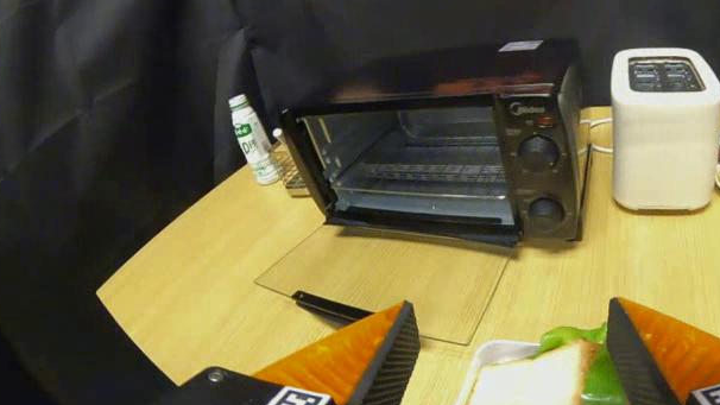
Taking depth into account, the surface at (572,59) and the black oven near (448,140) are 24.0 centimeters apart.
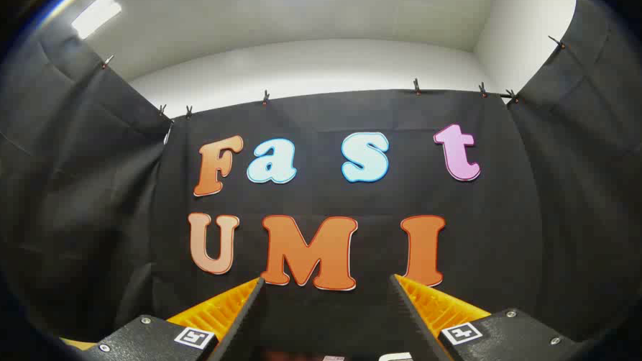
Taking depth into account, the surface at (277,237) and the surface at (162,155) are 85.8 centimeters apart.
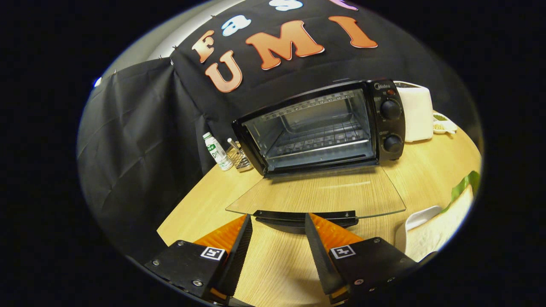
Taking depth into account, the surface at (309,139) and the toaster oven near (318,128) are 7.3 centimeters apart.
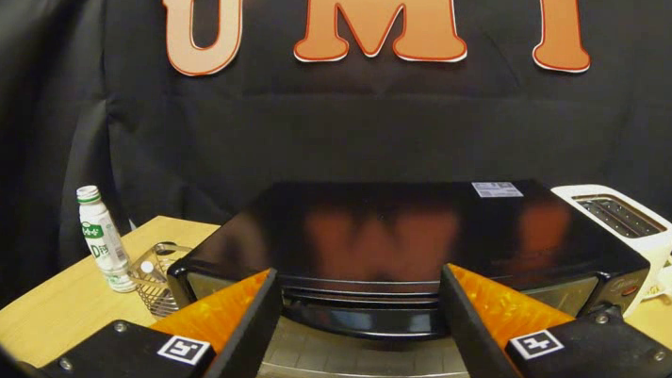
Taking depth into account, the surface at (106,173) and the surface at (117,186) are 5.5 centimeters apart.
